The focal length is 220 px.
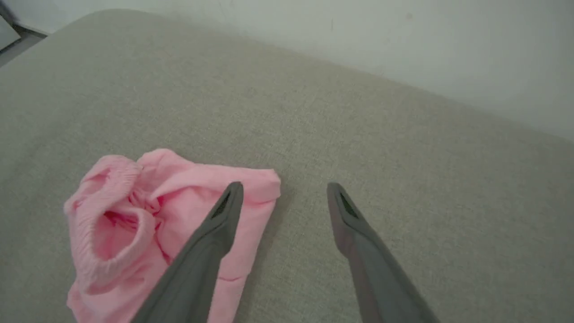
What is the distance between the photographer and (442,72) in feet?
1.281

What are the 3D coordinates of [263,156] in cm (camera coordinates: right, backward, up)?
(-2.3, -22.8, 0.5)

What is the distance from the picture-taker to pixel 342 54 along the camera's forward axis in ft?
1.501

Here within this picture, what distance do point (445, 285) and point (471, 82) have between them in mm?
375

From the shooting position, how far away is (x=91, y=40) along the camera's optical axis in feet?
1.177

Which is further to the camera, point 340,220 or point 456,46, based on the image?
point 456,46

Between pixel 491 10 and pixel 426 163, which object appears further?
pixel 491 10

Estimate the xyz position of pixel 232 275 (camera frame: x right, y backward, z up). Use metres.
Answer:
(-0.039, -0.161, -0.083)

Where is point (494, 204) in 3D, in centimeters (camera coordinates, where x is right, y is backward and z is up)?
(20.4, -20.8, -4.1)

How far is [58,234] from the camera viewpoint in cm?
20.1

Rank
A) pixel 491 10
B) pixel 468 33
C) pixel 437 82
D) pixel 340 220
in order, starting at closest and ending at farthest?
1. pixel 340 220
2. pixel 491 10
3. pixel 468 33
4. pixel 437 82

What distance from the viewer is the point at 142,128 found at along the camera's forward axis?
247mm

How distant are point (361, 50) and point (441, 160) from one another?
0.963 ft

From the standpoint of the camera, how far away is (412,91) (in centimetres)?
29.1

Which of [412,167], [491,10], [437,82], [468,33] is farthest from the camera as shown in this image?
[437,82]

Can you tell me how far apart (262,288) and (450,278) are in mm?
152

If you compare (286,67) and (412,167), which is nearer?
(412,167)

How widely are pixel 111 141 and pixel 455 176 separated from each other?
36.7 cm

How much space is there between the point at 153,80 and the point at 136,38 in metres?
0.133

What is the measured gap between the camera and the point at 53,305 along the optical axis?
17.9 centimetres

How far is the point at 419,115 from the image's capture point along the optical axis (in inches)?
10.52

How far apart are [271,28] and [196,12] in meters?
0.217

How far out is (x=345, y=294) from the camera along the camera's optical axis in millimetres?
170
